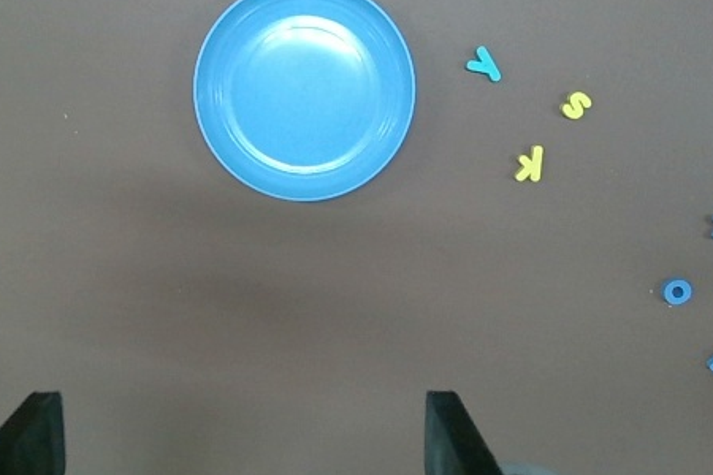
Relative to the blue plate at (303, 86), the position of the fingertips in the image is lower.
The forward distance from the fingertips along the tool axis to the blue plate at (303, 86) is 409mm.
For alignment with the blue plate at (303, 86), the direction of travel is right.
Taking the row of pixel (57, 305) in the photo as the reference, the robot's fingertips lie below it.
